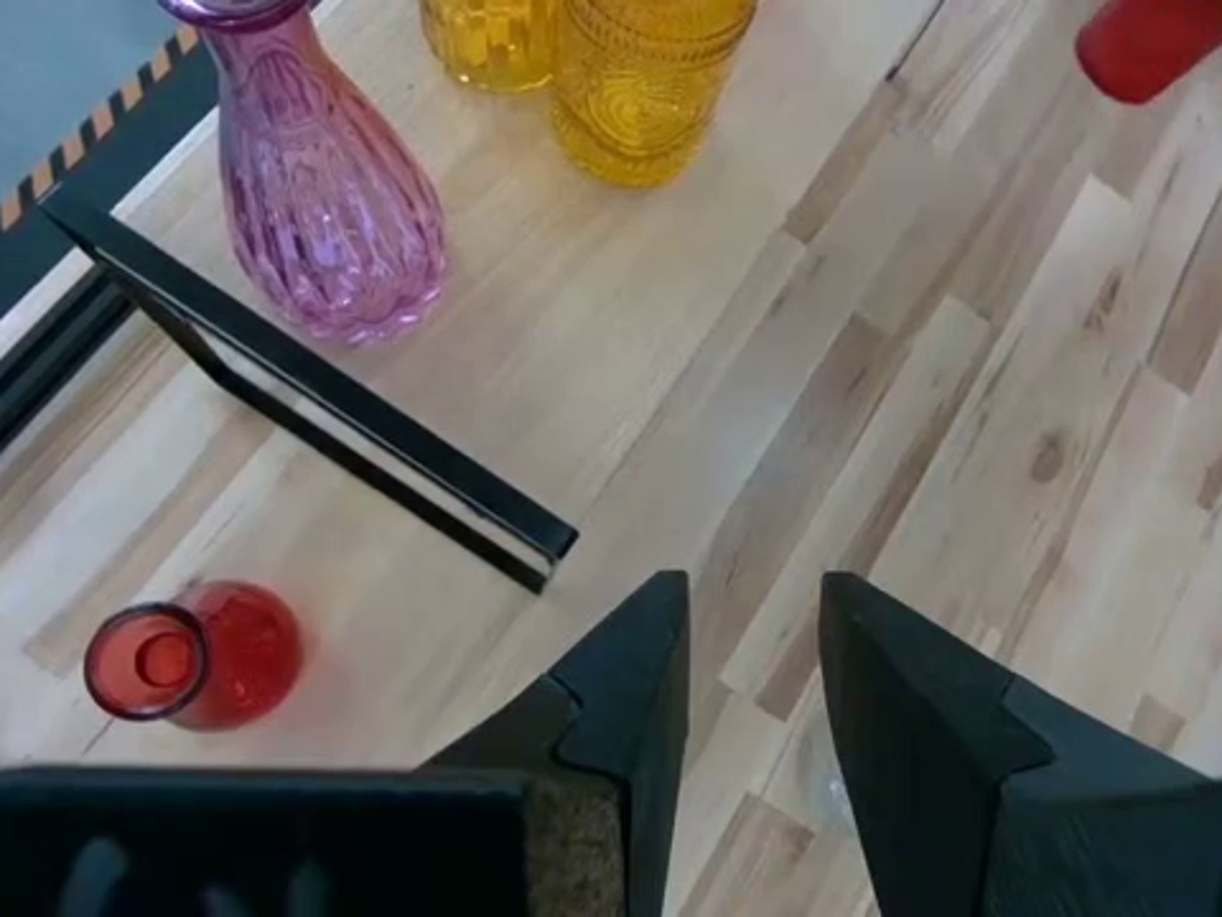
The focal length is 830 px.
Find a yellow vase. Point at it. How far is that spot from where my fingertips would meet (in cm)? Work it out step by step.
Where the fingertips would meet: at (766, 610), depth: about 11.0 cm
Yellow vase: at (642, 54), depth: about 25.8 cm
Forward = object depth - fingertip depth = 25.8 - 11.0 = 14.8 cm
Right of the fingertips: about -2.5 cm
Down from the fingertips: about -14.8 cm
Straight-line distance = sqrt(forward^2 + right^2 + down^2) = sqrt(14.8^2 + (-2.5)^2 + (-14.8)^2) = 21.1 cm
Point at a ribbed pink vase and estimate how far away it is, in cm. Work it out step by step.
Location: (332, 194)
Edges: (226, 184), (394, 134)
Apparent span = sqrt((394 - 226)^2 + (184 - 134)^2) = 175 px
True span: about 4.8 cm
Depth = focal length * true span / apparent span = 830 * 4.8 / 175 = 22.8 cm
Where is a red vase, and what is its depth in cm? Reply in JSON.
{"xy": [189, 658], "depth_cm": 31.4}
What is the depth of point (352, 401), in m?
0.265
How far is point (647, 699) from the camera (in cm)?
7.0
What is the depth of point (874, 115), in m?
0.540
